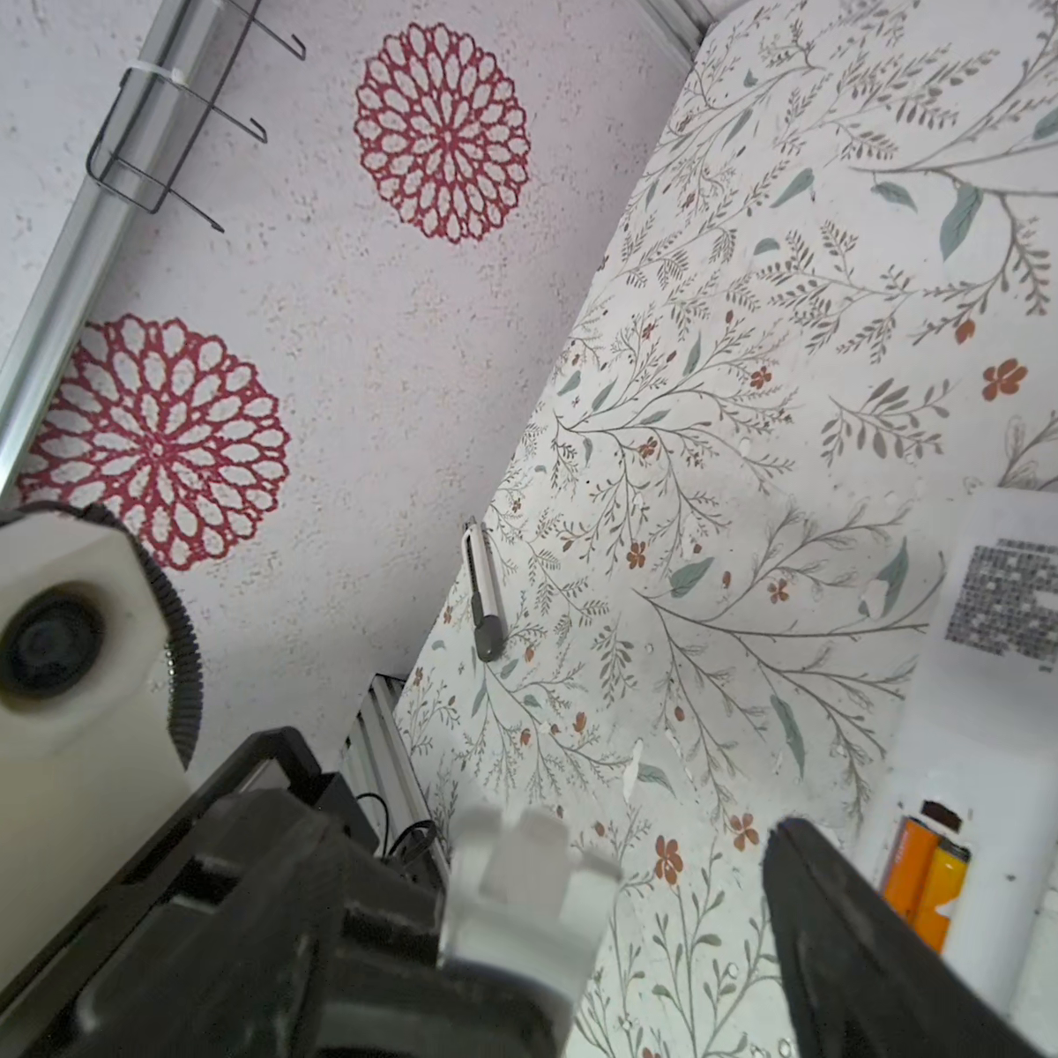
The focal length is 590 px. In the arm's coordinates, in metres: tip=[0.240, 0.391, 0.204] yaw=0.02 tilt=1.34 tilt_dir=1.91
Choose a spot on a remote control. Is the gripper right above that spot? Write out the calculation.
Remote control: pixel (1017, 697)
Where the gripper would land: (1005, 939)
Error right in the image ≈ 0.032 m
Error up in the image ≈ 0.057 m
Image right, in the arm's axes = (cos(yaw), sin(yaw)) = (cos(0.02), sin(0.02)) = (1.000, 0.020)
Image up, in the arm's axes = (-sin(yaw), cos(yaw)) = (-0.020, 1.000)
Move = error right × image right + error up × image up = 0.032 × (1.000, 0.020) + 0.057 × (-0.020, 1.000) = (0.031, 0.058) m
New position = tip + move = (0.240, 0.391) + (0.031, 0.058) = (0.271, 0.449) m
Distance to move = √(0.031² + 0.058²) = 0.066 m
Lined up (within 0.02 m)? 0.066 ≥ 0.02, so no
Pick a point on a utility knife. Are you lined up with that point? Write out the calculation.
Utility knife: pixel (484, 596)
Where the gripper would land: (1005, 939)
Error right in the image ≈ -0.289 m
Error up in the image ≈ 0.256 m
Image right, in the arm's axes = (cos(yaw), sin(yaw)) = (cos(0.02), sin(0.02)) = (1.000, 0.020)
Image up, in the arm's axes = (-sin(yaw), cos(yaw)) = (-0.020, 1.000)
Move = error right × image right + error up × image up = -0.289 × (1.000, 0.020) + 0.256 × (-0.020, 1.000) = (-0.294, 0.250) m
New position = tip + move = (0.240, 0.391) + (-0.294, 0.250) = (-0.054, 0.641) m
Distance to move = √((-0.294)² + 0.250²) = 0.386 m
Lined up (within 0.02 m)? 0.386 ≥ 0.02, so no
